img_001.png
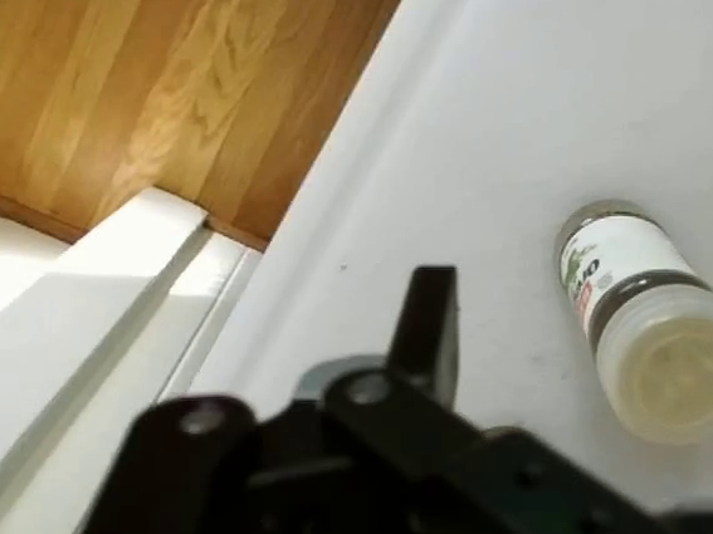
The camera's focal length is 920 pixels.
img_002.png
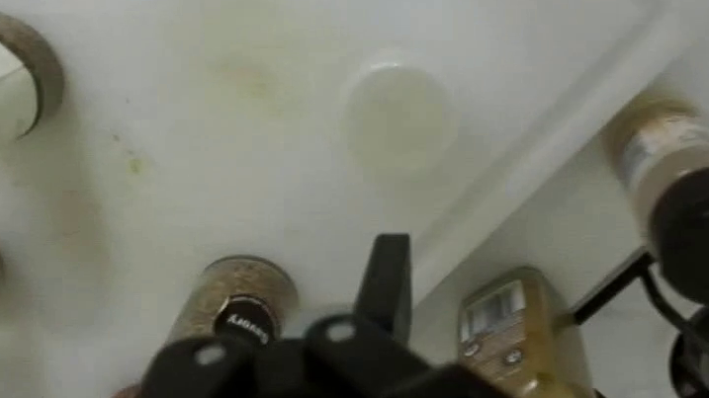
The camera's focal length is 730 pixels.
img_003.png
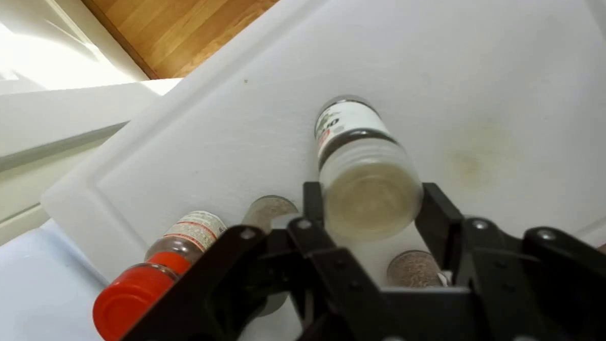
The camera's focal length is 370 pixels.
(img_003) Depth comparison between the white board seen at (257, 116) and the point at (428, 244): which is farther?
the white board seen at (257, 116)
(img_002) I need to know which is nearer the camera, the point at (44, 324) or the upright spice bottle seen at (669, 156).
the upright spice bottle seen at (669, 156)
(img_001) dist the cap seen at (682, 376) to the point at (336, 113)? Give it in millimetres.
1130mm
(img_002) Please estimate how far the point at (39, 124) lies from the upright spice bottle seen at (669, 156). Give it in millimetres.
237mm
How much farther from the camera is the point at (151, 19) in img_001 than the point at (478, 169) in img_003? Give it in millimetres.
1042mm
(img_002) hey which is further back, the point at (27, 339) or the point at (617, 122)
the point at (27, 339)
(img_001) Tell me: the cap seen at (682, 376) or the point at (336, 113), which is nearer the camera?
the cap seen at (682, 376)
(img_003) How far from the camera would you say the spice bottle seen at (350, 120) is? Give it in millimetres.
210mm
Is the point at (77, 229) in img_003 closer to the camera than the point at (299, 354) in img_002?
no
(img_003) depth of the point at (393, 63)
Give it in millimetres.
260mm
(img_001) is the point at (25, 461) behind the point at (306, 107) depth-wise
no
